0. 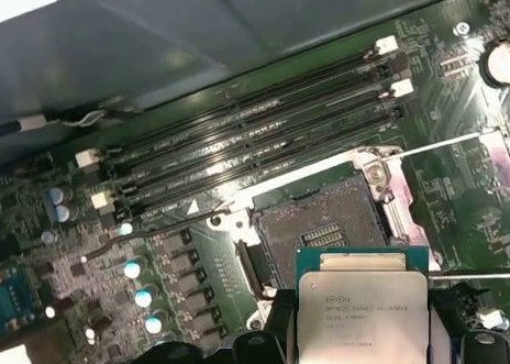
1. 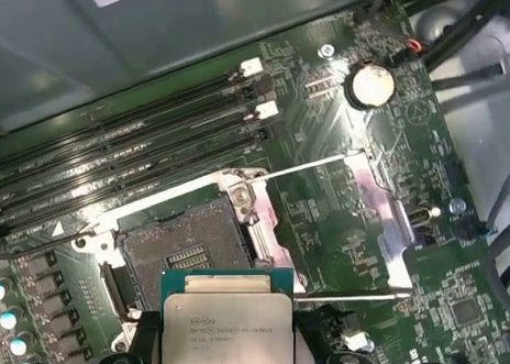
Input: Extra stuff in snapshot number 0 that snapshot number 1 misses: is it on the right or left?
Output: Left
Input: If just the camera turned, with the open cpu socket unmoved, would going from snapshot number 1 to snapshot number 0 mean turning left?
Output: Yes
